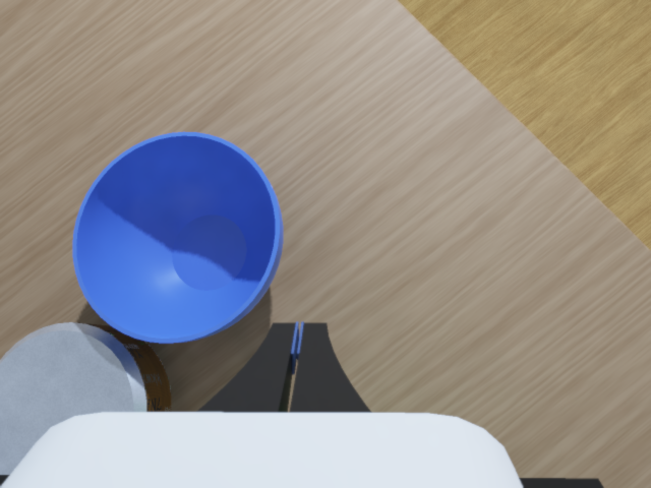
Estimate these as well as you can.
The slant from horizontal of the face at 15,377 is 0°.
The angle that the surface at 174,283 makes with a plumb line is 54°.
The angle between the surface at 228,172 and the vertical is 32°.
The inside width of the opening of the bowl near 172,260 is 0.094 metres.
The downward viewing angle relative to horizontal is 76°.
